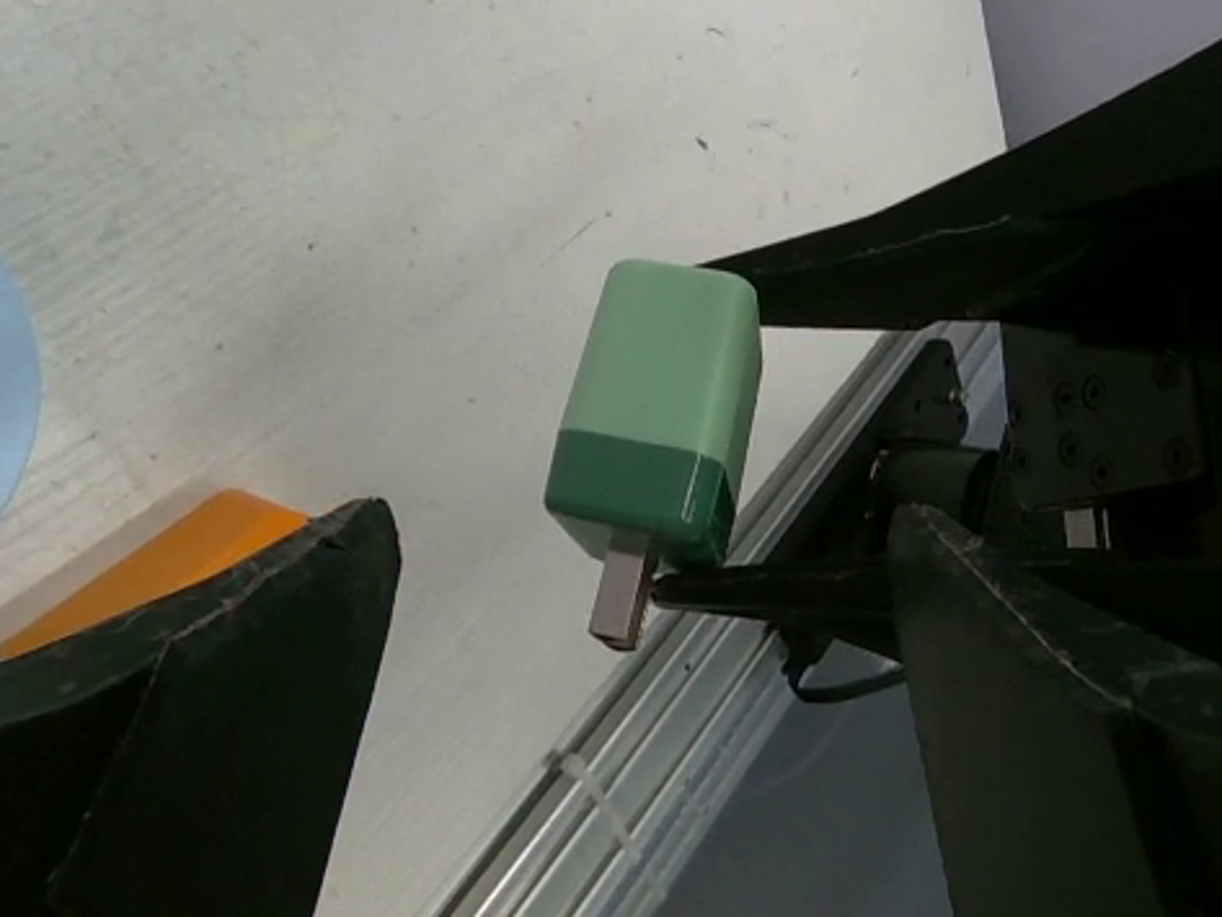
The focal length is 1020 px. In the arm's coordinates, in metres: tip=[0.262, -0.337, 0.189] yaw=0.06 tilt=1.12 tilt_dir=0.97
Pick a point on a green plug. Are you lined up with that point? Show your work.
Green plug: pixel (662, 401)
Going straight down, the gripper lands at: (603, 520)
Offset right in the picture ≈ 0.011 m
Offset up in the picture ≈ 0.018 m
Picture right, in the arm's axes = (cos(yaw), sin(yaw)) = (cos(0.06), sin(0.06)) = (0.998, 0.060)
Picture up, in the arm's axes = (-sin(yaw), cos(yaw)) = (-0.060, 0.998)
Move = offset right × picture right + offset up × picture up = 0.011 × (0.998, 0.060) + 0.018 × (-0.060, 0.998) = (0.010, 0.019) m
New position = tip + move = (0.262, -0.337) + (0.010, 0.019) = (0.272, -0.318) m
Distance to move = √(0.010² + 0.019²) = 0.021 m
Lined up (within 0.02 m)? 0.021 ≥ 0.02, so no
